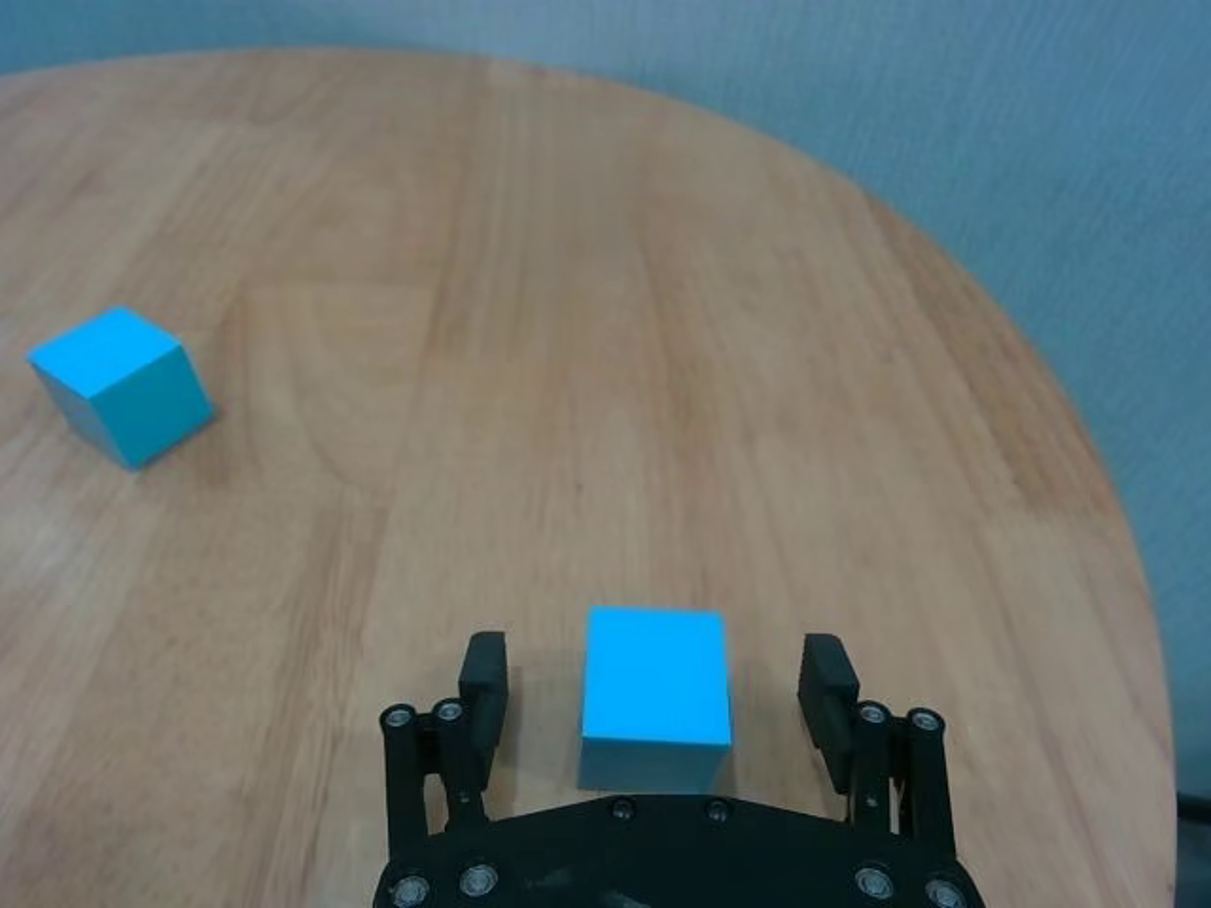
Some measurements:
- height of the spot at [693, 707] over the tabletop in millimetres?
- 30 millimeters.
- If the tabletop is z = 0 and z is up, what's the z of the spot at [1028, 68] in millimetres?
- 36 millimeters.
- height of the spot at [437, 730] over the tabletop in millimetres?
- 37 millimeters.
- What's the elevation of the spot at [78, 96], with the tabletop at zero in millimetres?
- 0 millimeters.
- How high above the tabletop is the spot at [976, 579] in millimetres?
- 0 millimeters.
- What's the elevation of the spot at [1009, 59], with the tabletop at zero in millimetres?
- 39 millimeters.
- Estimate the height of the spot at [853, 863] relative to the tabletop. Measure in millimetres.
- 68 millimeters.
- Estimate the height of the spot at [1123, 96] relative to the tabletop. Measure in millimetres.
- 29 millimeters.
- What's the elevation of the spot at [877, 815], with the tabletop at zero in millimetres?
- 51 millimeters.
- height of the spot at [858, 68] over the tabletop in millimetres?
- 23 millimeters.
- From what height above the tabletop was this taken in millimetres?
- 175 millimeters.
